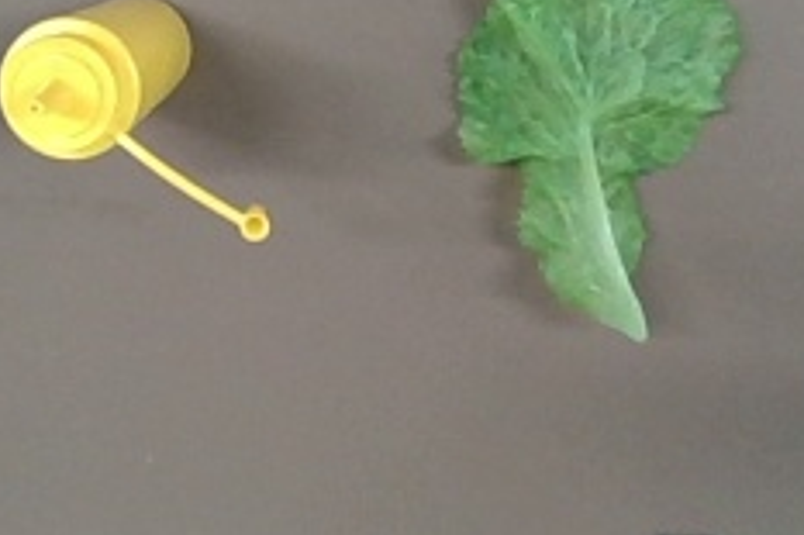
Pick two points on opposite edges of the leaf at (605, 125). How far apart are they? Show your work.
Actual span ≈ 10.2 cm
Edges: (462, 78), (684, 152)
Span in pixels = √((684 − 462)² + (152 − 78)²) = 234 px
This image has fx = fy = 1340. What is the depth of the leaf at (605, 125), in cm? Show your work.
Distance from the camera = focal length × actual span / span in pixels = 1340 × 10.2 / 234 = 58.4 cm
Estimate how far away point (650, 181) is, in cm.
59.1
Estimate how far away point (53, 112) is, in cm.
43.3
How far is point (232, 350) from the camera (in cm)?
60.4
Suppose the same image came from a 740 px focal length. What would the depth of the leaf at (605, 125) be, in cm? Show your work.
Distance from the camera = focal length × actual span / span in pixels = 740 × 10.2 / 234 = 32.3 cm
